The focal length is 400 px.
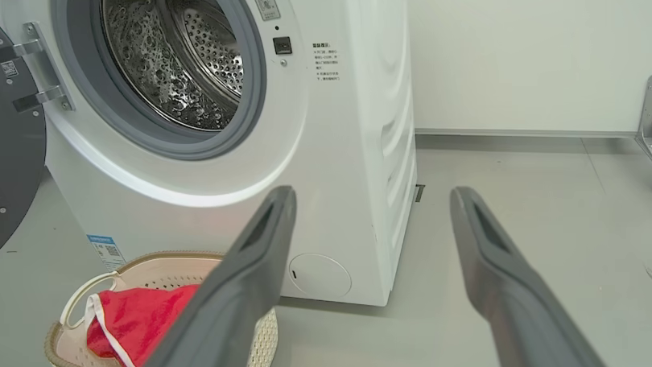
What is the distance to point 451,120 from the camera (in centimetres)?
107.2

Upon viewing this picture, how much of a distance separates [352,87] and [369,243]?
238mm

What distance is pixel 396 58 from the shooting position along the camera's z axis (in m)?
0.656

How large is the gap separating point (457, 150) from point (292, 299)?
2.212 feet

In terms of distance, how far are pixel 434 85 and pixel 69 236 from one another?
101.8 centimetres

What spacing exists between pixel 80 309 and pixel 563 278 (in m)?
0.771

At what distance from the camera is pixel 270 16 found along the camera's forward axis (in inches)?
17.74

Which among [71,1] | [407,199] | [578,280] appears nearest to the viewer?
[71,1]

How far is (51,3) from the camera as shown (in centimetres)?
53.7

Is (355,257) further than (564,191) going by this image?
No

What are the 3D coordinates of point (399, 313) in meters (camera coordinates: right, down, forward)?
(0.123, 0.217, 0.669)

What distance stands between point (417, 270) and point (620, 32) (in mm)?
701

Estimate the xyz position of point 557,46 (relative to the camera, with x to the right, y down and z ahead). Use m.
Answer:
(0.544, -0.323, 0.875)

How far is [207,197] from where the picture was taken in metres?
0.642

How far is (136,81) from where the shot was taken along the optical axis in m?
0.653

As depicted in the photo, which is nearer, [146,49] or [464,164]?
[146,49]

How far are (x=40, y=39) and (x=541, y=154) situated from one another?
1117 mm

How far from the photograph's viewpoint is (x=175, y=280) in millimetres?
694

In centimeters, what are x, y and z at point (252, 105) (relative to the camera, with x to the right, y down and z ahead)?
(-9.6, -10.2, 52.3)

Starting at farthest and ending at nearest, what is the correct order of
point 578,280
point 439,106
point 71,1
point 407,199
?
point 439,106 → point 407,199 → point 578,280 → point 71,1

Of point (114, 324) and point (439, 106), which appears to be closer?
point (114, 324)

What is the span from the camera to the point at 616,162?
96.3 cm

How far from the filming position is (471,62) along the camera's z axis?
3.156 ft
